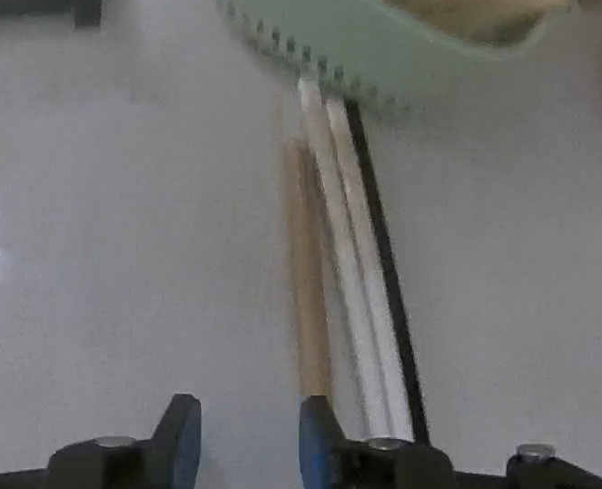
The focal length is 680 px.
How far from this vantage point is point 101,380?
0.593 feet

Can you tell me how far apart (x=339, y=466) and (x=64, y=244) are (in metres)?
0.128

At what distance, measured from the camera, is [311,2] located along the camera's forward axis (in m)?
0.213

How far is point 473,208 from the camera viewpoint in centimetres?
25.1

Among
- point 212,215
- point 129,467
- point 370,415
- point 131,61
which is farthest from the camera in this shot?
point 131,61

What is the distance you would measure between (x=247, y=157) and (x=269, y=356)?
0.073 m

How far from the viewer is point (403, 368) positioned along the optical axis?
0.206 meters

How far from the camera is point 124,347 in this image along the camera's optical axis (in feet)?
0.616

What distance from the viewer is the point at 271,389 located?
0.635 ft

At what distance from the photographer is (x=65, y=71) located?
0.233 meters

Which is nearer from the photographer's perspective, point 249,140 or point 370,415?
point 370,415

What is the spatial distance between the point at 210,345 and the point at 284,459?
40 millimetres

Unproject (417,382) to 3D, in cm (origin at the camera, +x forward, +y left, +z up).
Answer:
(20.5, -3.6, -4.2)

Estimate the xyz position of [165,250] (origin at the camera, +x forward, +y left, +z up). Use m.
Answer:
(0.207, 0.042, -0.002)

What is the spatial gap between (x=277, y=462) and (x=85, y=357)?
2.41 inches

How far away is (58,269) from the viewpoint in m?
0.194

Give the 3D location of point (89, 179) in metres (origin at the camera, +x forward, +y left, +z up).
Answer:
(0.213, 0.068, 0.021)

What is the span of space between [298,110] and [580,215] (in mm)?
123

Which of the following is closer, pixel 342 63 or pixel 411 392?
pixel 411 392

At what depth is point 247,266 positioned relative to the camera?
21.2 cm

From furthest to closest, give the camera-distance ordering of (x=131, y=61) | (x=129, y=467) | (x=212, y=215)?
(x=131, y=61), (x=212, y=215), (x=129, y=467)

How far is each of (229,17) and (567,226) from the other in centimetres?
16.1

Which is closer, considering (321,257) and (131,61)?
(321,257)
